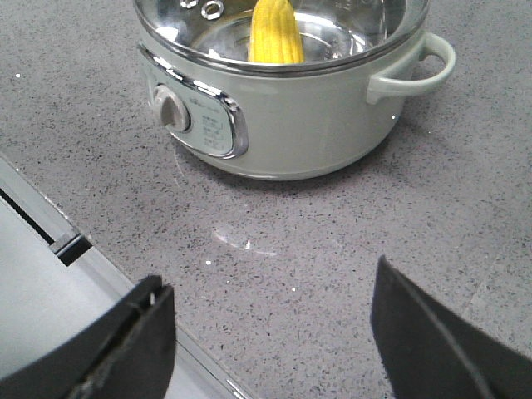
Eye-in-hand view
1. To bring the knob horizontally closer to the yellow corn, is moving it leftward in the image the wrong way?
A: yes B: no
A
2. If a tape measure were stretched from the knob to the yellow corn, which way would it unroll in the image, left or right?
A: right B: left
A
